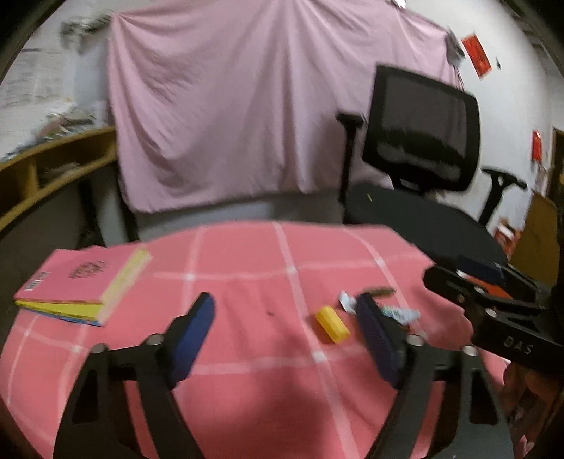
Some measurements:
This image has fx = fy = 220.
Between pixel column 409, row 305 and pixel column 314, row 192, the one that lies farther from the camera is pixel column 314, row 192.
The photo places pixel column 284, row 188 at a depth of 94.9 cm.
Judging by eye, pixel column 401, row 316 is 16.0 cm from the camera.
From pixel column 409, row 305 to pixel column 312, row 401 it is 13.6 cm.
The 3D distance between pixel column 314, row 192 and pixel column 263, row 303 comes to 88.0 cm.
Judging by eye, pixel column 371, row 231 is 32.6 cm from the camera.
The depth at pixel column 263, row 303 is 18.6 cm.
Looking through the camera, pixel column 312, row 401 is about 10.9 cm away.
